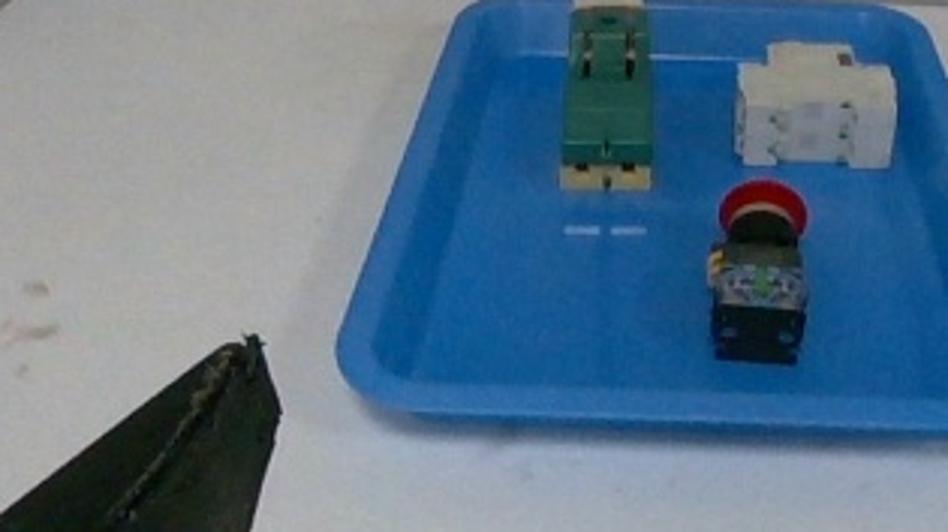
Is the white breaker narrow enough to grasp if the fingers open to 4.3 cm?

no

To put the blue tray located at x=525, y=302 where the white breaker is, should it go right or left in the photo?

right

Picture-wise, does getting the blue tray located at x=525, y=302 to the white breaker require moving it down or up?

up

